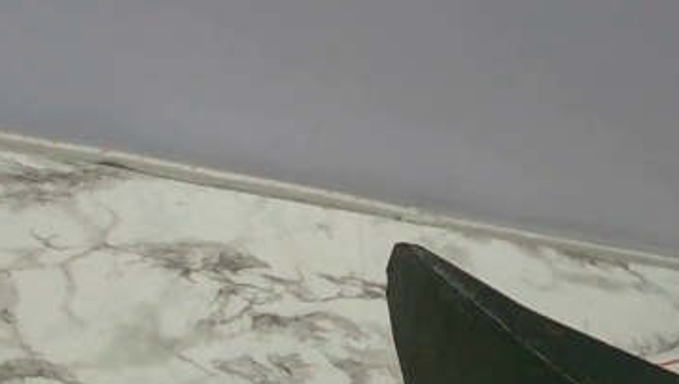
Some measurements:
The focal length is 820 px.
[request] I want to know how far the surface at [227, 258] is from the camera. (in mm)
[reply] 597 millimetres.
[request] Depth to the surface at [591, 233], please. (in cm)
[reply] 72.0 centimetres.
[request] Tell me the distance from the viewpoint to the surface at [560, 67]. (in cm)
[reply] 62.7 centimetres.
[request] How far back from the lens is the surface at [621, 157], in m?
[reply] 0.693 metres.
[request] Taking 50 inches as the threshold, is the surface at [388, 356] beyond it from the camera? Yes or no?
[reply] No.
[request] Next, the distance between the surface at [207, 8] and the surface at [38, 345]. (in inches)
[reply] 10.2 inches.
